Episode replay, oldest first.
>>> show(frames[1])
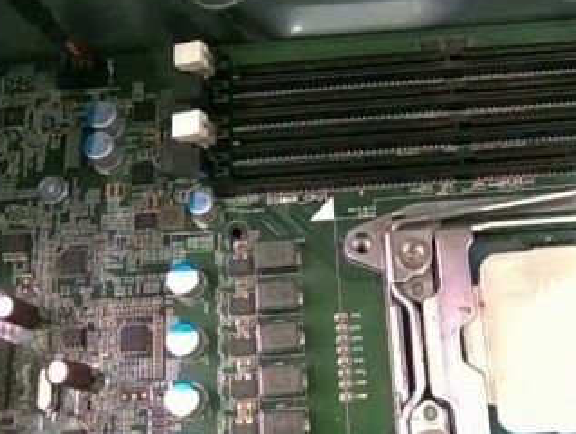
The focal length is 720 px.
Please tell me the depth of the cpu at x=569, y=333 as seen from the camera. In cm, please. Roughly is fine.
17cm
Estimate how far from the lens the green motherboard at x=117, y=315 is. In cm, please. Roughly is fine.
19cm
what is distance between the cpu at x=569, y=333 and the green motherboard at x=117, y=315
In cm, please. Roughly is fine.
11cm
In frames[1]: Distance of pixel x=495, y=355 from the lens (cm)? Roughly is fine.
17cm
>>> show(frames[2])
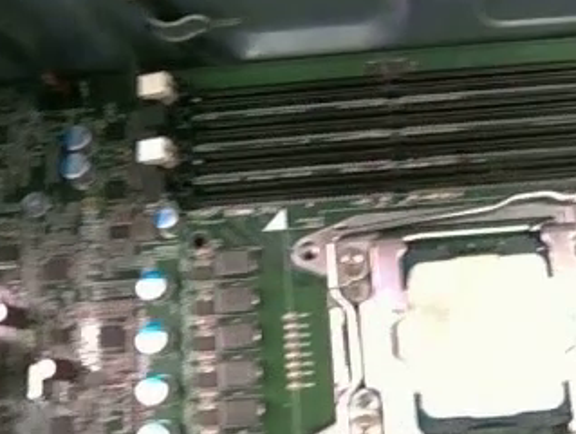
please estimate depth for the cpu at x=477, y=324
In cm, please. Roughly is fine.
20cm
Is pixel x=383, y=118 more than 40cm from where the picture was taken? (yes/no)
no
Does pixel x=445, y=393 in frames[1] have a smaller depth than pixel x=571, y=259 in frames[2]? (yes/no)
yes
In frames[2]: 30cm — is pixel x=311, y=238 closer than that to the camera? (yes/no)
yes
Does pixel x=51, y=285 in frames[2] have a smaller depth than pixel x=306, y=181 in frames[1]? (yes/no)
no
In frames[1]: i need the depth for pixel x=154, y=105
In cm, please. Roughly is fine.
21cm
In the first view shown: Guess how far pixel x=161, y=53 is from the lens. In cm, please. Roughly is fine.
21cm
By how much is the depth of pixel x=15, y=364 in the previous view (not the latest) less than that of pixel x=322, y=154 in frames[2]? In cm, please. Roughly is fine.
3cm
